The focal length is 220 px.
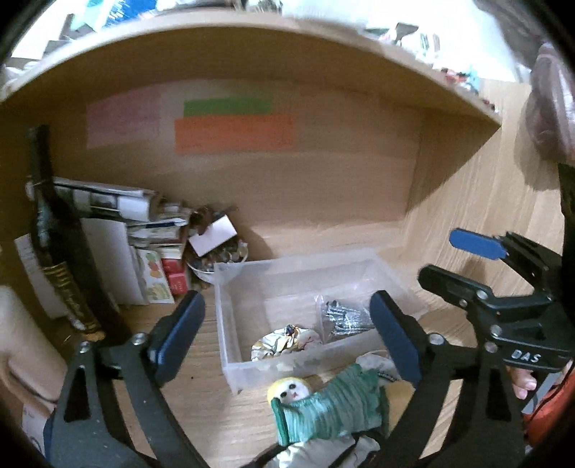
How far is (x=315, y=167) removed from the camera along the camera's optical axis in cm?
40.3

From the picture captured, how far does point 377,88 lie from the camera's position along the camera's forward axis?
11.12 inches

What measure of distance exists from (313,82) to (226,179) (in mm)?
227

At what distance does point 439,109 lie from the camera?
0.31 meters

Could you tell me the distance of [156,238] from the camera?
0.25 metres

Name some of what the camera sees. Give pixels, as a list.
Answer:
- clear plastic bin (225, 324)

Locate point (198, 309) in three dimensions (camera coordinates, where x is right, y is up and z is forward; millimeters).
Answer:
(-45, -39, 101)

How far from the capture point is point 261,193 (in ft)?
1.30

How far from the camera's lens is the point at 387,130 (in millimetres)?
402

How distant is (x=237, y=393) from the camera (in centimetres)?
19.9

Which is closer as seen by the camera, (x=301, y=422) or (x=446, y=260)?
(x=301, y=422)

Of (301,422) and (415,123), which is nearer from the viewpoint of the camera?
(301,422)

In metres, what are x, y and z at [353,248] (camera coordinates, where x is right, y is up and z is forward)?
(0.162, -0.037, 0.525)

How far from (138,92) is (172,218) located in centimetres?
22.5

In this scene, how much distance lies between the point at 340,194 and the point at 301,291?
215 mm

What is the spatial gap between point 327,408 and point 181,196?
37.2 cm

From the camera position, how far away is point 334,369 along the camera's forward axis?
23.7 cm
